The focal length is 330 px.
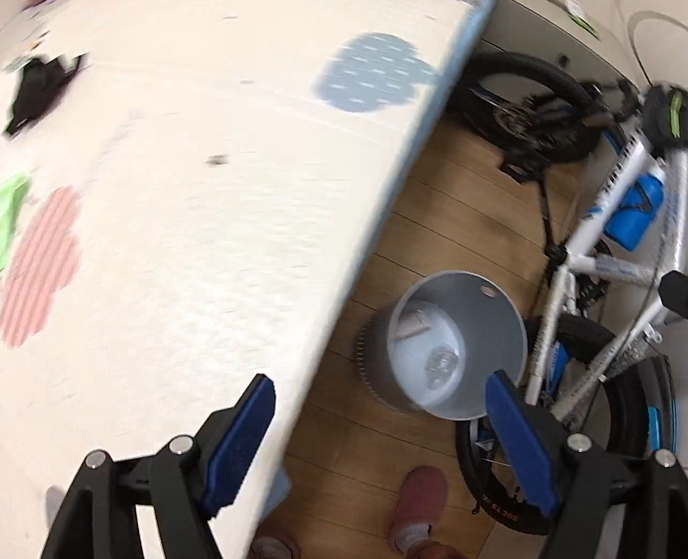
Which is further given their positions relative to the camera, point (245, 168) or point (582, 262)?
point (582, 262)

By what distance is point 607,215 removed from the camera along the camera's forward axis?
45.5 cm

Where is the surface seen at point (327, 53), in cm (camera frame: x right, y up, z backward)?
(-2.4, 24.4, -29.7)

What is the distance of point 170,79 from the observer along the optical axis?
0.273 metres

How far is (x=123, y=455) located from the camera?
17.6cm

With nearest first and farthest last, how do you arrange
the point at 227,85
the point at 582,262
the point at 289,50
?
the point at 227,85, the point at 289,50, the point at 582,262

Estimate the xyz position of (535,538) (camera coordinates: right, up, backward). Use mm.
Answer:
(397, -564, -452)

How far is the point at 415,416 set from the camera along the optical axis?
680 mm

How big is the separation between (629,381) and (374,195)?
46.4 cm

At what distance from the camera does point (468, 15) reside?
38.2 centimetres

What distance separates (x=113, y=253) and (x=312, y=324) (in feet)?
0.574

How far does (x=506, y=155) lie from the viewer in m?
0.517

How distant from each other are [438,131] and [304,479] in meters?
1.003

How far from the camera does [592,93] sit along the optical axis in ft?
1.580

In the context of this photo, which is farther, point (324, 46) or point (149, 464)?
point (324, 46)

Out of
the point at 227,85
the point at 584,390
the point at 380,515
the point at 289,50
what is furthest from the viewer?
the point at 380,515

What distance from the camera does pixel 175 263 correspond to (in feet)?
0.724

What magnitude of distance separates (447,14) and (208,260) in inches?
18.78

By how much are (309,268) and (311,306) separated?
27mm

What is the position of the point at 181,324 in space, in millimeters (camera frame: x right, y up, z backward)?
(-114, -30, -209)

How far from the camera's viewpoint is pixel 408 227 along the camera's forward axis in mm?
802

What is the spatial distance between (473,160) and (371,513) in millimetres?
990

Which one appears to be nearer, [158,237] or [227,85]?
[158,237]
